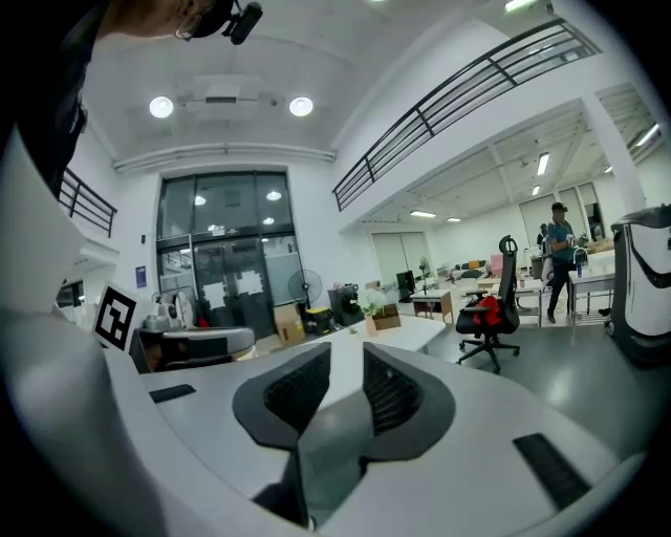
> Does the point at (232, 271) sit beyond the 5 m mark from the camera? Write 1 for yes and 0 for no.
0
> Distance between the point at (323, 134) and the point at (251, 132) please
I need it in metres.
2.14
> How much distance separates the camera from the point at (337, 153)? I need it in metres.
4.33
> Say whether the point at (288, 341) is located less than 5 m from the camera that shot this. Write 1 for yes and 0 for no.
1
